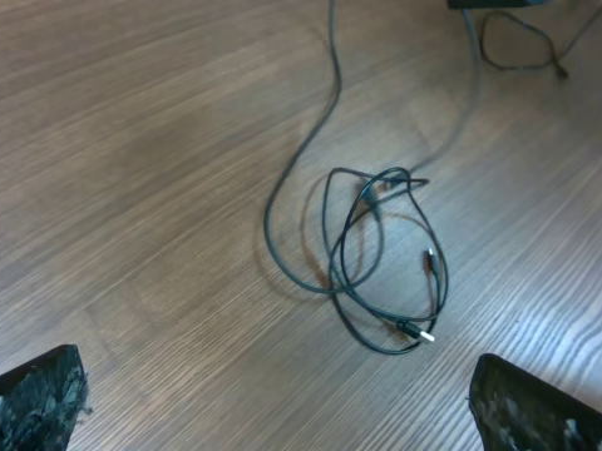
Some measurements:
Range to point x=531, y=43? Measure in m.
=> 0.628
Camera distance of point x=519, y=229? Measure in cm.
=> 49.6
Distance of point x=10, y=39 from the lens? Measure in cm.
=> 34.2
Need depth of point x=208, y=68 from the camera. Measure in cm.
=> 40.7
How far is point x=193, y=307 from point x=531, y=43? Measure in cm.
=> 63.1
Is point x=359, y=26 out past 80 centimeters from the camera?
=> No.
